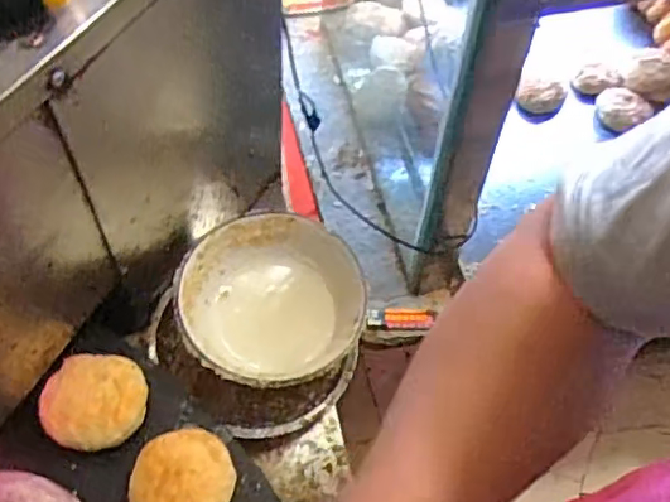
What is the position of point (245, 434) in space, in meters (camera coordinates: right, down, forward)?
(-0.070, 0.143, 0.550)

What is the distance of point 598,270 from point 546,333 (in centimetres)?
4.1

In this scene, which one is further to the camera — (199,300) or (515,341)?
(199,300)

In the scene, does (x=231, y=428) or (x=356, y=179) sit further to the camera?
(x=356, y=179)

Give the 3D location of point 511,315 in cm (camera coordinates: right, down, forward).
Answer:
(8.6, 3.2, 35.3)

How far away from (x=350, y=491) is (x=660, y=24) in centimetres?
83.8

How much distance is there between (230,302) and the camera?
1.954 feet

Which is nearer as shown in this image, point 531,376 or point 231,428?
point 531,376

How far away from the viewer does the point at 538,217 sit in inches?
14.47

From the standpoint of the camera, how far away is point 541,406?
361mm

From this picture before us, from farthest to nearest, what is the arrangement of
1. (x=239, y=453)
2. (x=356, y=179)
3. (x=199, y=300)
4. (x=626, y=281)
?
(x=356, y=179), (x=199, y=300), (x=239, y=453), (x=626, y=281)

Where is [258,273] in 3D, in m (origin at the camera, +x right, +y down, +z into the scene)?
(-0.066, 0.019, 0.611)

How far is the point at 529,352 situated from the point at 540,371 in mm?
12

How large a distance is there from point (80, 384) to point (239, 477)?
5.25 inches

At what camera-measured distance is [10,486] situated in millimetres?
490

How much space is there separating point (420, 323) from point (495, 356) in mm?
490

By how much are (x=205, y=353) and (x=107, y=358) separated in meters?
0.074

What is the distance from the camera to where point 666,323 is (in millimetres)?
333

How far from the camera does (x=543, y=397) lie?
14.18 inches

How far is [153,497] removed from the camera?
47.5cm

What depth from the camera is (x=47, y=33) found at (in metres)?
0.337

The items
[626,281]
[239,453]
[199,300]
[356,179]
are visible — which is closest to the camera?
[626,281]

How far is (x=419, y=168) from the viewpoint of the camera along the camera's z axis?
3.170 ft
